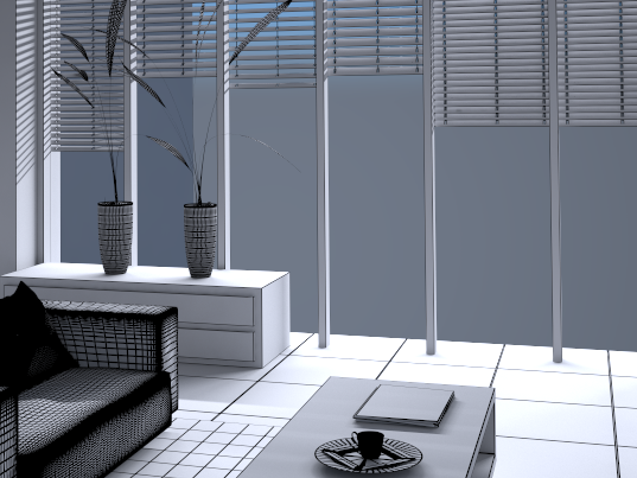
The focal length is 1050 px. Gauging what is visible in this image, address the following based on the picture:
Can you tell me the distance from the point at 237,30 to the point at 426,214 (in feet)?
5.46

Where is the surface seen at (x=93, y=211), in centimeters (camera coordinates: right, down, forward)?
(-364, -44, 1689)

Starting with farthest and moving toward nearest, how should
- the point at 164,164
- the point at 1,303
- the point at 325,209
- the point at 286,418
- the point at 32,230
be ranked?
the point at 164,164
the point at 32,230
the point at 325,209
the point at 286,418
the point at 1,303

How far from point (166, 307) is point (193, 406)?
65cm

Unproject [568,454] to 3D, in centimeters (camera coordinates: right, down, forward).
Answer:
(105, 89, 464)

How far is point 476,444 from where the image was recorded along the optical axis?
3.52 m

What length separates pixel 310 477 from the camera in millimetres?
3216

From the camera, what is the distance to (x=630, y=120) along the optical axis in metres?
6.08

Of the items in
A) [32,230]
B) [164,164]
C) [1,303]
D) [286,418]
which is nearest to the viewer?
[1,303]

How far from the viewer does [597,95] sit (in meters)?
6.08

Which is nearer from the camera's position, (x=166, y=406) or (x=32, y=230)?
(x=166, y=406)

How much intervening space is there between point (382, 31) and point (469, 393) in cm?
290

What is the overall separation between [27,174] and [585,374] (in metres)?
3.63

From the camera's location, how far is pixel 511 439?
4.84 meters

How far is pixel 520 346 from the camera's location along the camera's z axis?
6.58 meters

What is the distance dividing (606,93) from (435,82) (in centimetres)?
99

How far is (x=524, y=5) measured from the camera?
20.1 feet

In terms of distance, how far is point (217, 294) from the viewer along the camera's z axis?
19.9 feet

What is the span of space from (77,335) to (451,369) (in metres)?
2.21

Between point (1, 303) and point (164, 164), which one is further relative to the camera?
point (164, 164)

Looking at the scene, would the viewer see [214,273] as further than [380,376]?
Yes

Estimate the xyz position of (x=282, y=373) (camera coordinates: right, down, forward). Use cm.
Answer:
(-20, 73, 596)

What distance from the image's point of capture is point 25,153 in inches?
265
